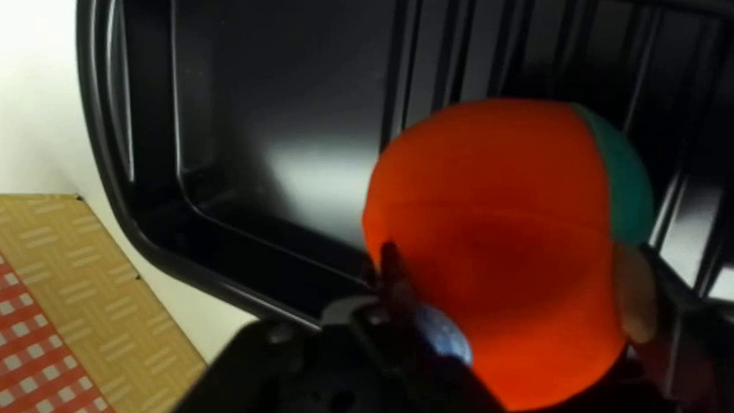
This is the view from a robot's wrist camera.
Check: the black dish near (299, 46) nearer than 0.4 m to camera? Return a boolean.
true
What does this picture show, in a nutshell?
It shows a gripper at a bright orange and green rounded object over a ridged black tray.
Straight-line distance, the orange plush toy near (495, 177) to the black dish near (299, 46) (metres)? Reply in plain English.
Straight-line distance, the orange plush toy near (495, 177) to the black dish near (299, 46): 0.116 m.
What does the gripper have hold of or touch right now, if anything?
A soft-looking orange object with a green patch
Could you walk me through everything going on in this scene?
A dark gripper reaches in from the bottom of the view, up against a rounded, bright orange object with a green patch at one end. Behind it is a glossy black tray with raised ridges, resting on a white surface. At the lower left there is a tan woven-look pattern next to a red and white checked one.
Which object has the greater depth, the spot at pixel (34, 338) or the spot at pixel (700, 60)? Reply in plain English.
Of the spot at pixel (34, 338) and the spot at pixel (700, 60), the more remote from the camera is the spot at pixel (34, 338).
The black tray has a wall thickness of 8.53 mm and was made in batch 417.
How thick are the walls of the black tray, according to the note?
8.53 mm
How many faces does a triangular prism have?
A triangular prism has five faces.
